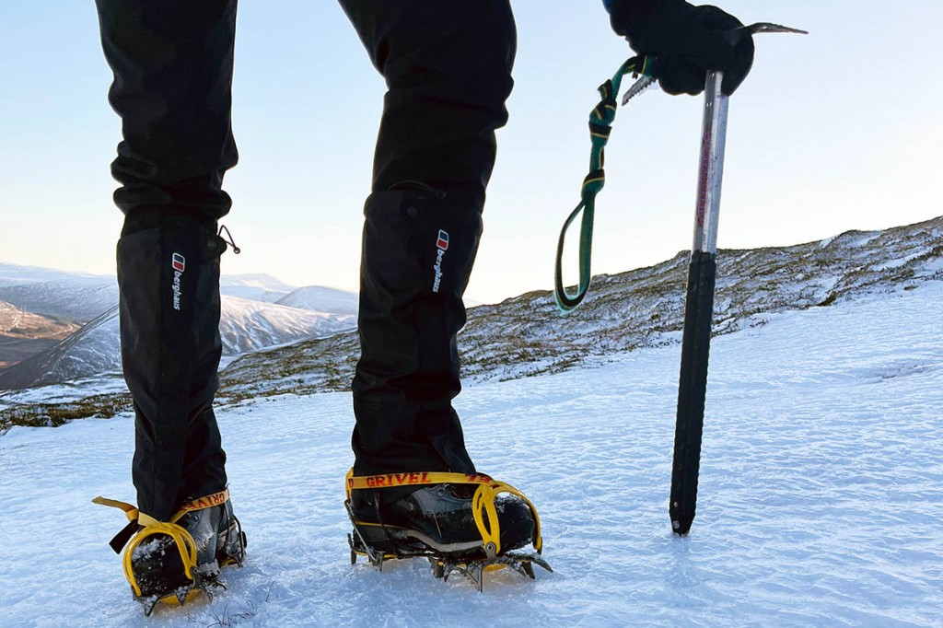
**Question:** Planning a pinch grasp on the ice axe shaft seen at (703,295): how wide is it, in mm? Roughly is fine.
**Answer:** Somewhere near 27 millimetres.

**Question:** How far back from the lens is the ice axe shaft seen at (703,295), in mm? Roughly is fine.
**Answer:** Close to 869 millimetres.

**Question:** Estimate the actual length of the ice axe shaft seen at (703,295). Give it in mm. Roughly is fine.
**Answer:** Estimated 606 millimetres.

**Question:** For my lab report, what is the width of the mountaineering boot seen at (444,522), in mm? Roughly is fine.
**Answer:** That'd be about 117 millimetres.

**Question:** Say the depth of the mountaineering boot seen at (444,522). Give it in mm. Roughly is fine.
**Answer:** Roughly 821 millimetres.

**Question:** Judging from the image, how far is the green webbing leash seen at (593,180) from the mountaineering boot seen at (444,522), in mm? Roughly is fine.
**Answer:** Roughly 449 millimetres in a straight line.

